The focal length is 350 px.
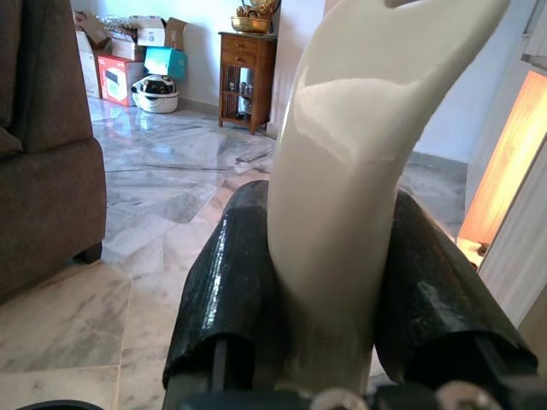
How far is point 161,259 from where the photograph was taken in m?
1.259

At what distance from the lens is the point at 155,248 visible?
1.310 metres

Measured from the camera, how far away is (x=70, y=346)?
92.3 cm

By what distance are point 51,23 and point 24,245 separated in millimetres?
565

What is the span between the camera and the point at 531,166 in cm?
85.8

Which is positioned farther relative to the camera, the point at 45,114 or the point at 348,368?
the point at 45,114

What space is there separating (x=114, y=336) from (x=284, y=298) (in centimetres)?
106.4

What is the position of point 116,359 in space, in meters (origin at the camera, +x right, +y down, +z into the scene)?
(-0.412, 0.417, 0.904)

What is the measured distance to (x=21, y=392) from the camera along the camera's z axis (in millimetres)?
818

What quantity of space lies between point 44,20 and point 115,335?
0.826 metres

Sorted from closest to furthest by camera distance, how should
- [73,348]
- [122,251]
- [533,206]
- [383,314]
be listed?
[383,314] < [533,206] < [73,348] < [122,251]

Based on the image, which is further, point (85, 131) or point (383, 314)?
point (85, 131)

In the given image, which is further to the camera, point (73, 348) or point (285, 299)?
point (73, 348)

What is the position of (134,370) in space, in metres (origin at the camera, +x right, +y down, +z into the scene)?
(-0.356, 0.435, 0.882)

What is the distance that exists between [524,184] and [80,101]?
1.174m

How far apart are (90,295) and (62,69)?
662 millimetres

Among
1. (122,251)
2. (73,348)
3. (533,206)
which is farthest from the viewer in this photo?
(122,251)

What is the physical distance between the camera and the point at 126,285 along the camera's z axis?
1130 millimetres

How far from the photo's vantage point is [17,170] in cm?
83.8

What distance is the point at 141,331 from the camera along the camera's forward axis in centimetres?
98.1

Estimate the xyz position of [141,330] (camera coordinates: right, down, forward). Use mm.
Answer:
(-378, 370, 984)

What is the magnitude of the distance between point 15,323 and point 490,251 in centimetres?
132.4

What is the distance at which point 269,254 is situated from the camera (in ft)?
0.199
